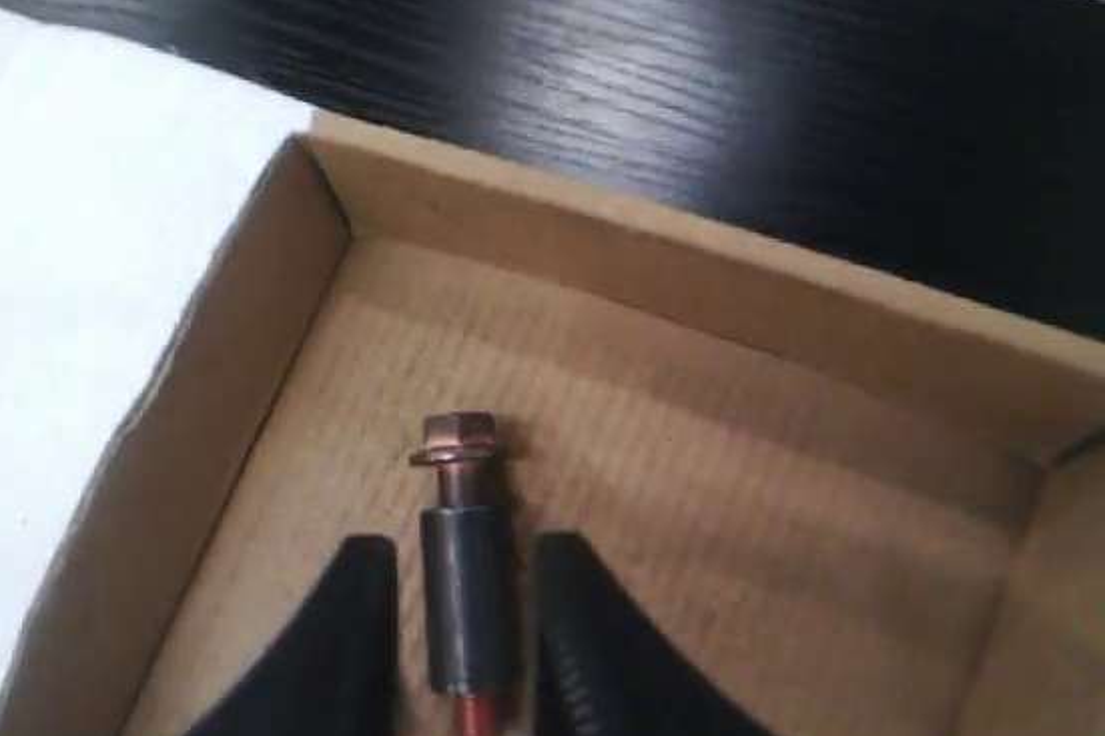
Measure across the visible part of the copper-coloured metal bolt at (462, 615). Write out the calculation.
Actual span ≈ 1.8 cm
Endpoints: (427, 619), (519, 611)
Span in the image = √((519 − 427)² + (619 − 611)²) = 92 px
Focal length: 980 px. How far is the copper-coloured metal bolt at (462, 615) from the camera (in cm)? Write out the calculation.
Distance = focal length × actual span ÷ span in the image = 980 × 1.8 ÷ 92 = 19.2 cm
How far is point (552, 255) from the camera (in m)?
0.20
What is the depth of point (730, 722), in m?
0.08
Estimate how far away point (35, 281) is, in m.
0.25
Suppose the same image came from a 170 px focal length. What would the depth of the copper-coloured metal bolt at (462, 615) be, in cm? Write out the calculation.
Distance = focal length × actual span ÷ span in the image = 170 × 1.8 ÷ 92 = 3.3 cm
